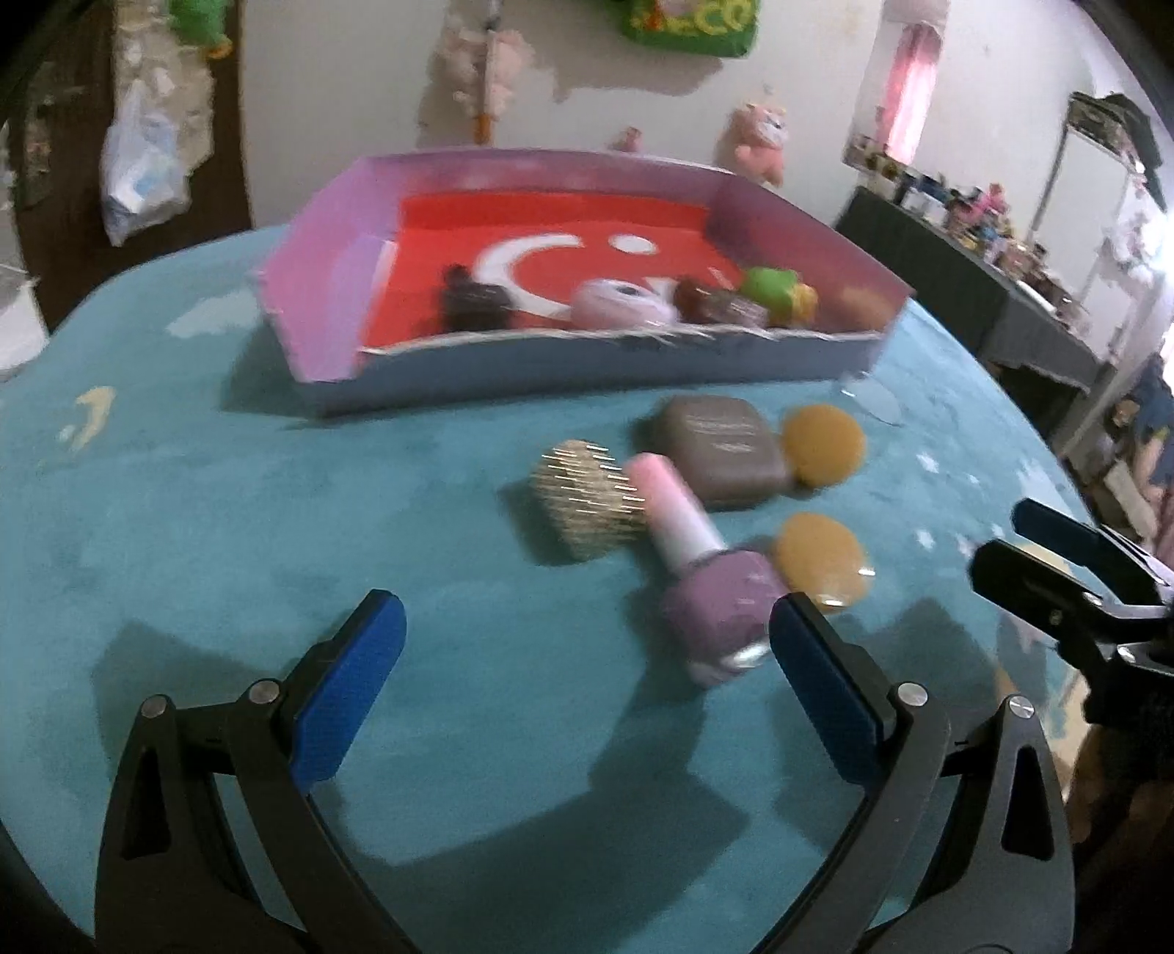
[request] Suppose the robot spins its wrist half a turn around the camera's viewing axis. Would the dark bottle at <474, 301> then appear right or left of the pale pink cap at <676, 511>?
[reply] right
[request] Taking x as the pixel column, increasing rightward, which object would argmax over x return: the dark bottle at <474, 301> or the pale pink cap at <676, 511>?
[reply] the pale pink cap
